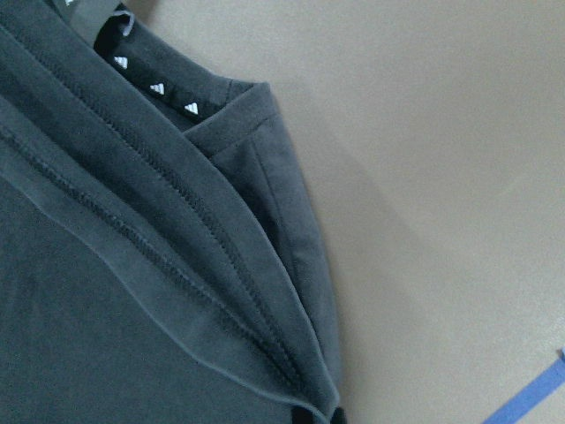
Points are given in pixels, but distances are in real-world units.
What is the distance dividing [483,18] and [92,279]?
0.732 ft

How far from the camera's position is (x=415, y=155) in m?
0.191

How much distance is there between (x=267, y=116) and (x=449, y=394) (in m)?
0.159

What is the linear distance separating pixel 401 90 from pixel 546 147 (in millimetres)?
71

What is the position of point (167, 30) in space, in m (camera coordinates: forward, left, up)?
(0.194, 0.055, 0.086)

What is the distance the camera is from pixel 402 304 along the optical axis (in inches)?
7.72

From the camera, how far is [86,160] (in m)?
0.191

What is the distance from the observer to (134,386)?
20.3cm

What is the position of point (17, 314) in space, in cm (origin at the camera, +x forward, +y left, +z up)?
(20.8, 13.6, -5.3)

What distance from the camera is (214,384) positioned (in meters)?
0.192

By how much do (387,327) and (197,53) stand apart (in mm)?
159

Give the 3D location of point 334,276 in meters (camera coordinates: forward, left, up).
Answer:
(0.197, -0.024, -0.032)

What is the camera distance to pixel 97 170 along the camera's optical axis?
0.625 feet

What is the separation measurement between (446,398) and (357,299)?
0.211 ft

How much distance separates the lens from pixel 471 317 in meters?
0.195

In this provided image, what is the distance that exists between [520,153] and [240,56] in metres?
0.138

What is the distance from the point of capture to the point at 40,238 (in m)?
0.204

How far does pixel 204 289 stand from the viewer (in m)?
0.185
